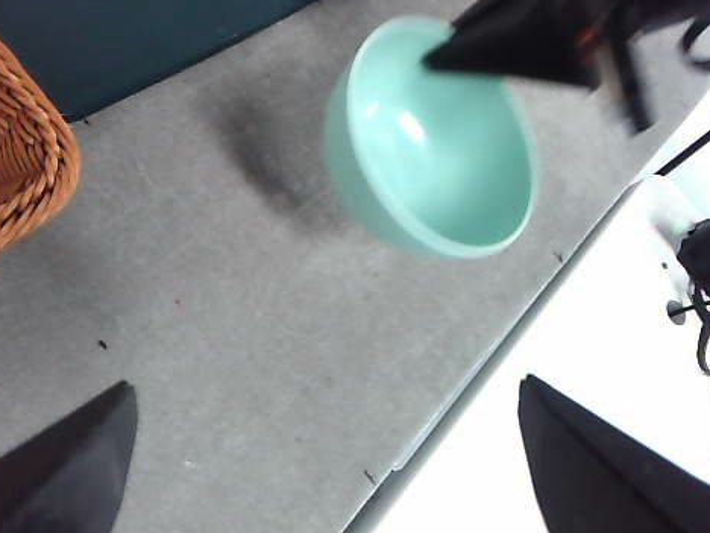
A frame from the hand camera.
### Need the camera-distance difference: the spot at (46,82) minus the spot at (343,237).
-6.2 centimeters

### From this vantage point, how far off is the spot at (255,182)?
40.5 centimeters

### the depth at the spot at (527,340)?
46.3 centimeters

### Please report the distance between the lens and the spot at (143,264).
36.0 centimeters

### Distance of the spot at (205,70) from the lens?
41.2 centimeters

